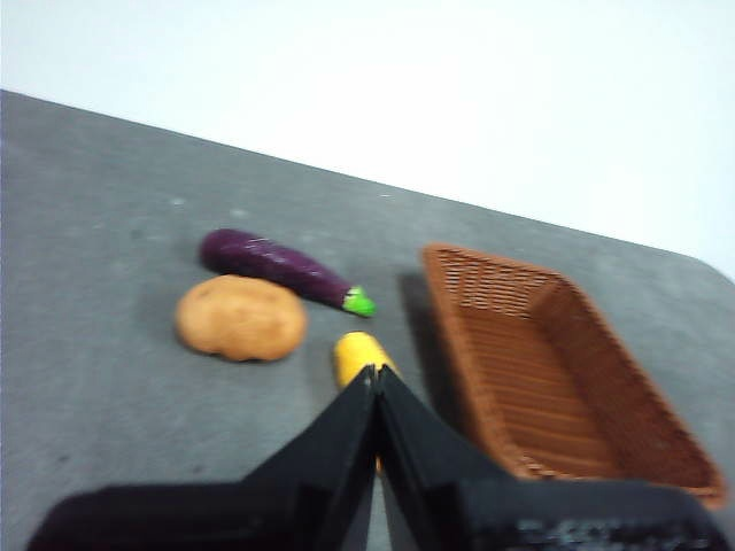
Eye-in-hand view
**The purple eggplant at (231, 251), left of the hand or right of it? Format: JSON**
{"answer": "left"}

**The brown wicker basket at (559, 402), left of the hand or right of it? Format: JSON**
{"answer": "right"}

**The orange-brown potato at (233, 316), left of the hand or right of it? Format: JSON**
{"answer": "left"}

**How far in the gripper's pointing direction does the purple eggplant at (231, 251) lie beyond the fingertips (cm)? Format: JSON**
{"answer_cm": 33.1}

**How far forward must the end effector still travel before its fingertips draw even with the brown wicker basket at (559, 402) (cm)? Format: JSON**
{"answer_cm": 30.1}

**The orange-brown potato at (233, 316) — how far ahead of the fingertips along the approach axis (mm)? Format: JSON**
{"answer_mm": 220}

